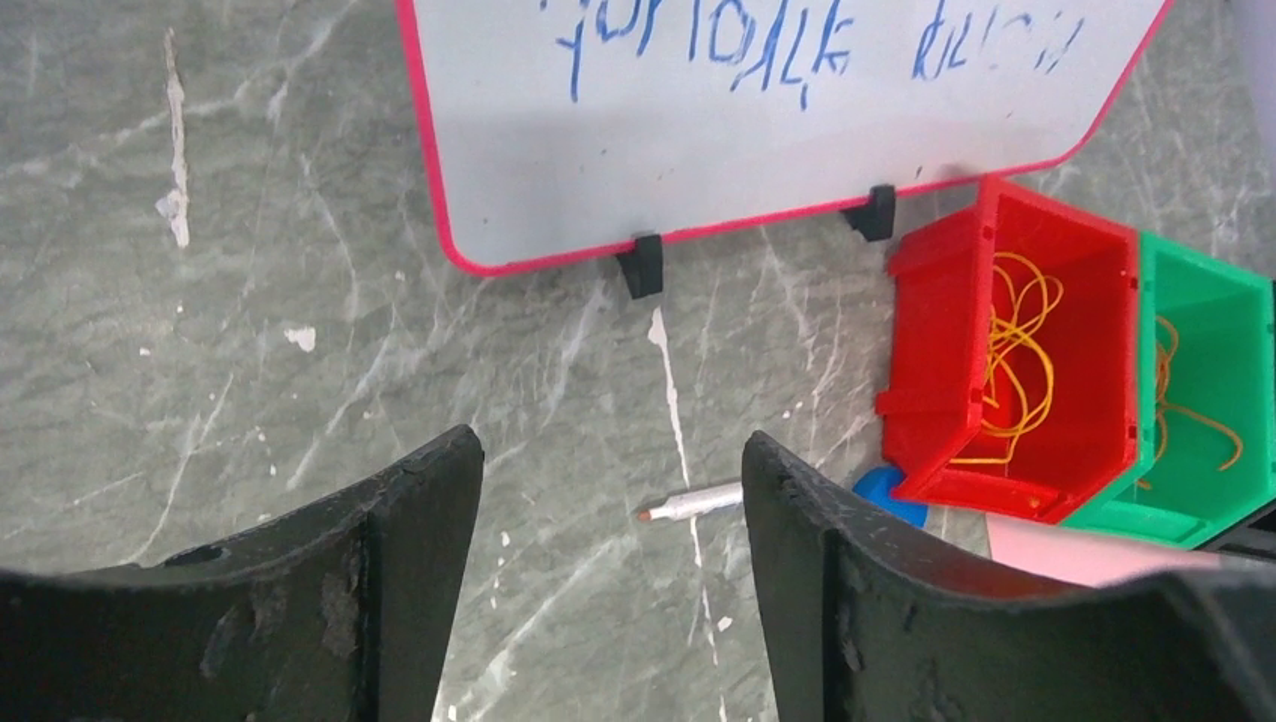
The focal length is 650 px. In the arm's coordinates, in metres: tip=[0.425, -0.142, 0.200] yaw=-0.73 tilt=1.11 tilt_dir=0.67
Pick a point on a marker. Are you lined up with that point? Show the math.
Marker: at (697, 503)
Spot straight below the gripper: (502, 466)
Offset right in the picture ≈ 0.102 m
Offset up in the picture ≈ -0.017 m
Picture right, in the arm's axes = (cos(yaw), sin(yaw)) = (cos(-0.73), sin(-0.73)) = (0.745, -0.667)
Picture up, in the arm's axes = (-sin(yaw), cos(yaw)) = (0.667, 0.745)
Move = offset right · picture right + offset up · picture up = 0.102 · (0.745, -0.667) + (-0.017) · (0.667, 0.745) = (0.065, -0.081) m
New position = tip + move = (0.425, -0.142) + (0.065, -0.081) = (0.490, -0.223) m
Length of the move = √(0.065² + (-0.081)²) = 0.104 m
Lined up (within 0.02 m)? 0.104 ≥ 0.02, so no
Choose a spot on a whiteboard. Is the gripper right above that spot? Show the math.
Whiteboard: at (679, 119)
Spot straight below the gripper: (502, 466)
Offset right in the picture ≈ 0.060 m
Offset up in the picture ≈ 0.153 m
Picture right, in the arm's axes = (cos(yaw), sin(yaw)) = (cos(-0.73), sin(-0.73)) = (0.745, -0.667)
Picture up, in the arm's axes = (-sin(yaw), cos(yaw)) = (0.667, 0.745)
Move = offset right · picture right + offset up · picture up = 0.060 · (0.745, -0.667) + 0.153 · (0.667, 0.745) = (0.147, 0.074) m
New position = tip + move = (0.425, -0.142) + (0.147, 0.074) = (0.572, -0.068) m
Length of the move = √(0.147² + 0.074²) = 0.165 m
Lined up (within 0.02 m)? 0.165 ≥ 0.02, so no
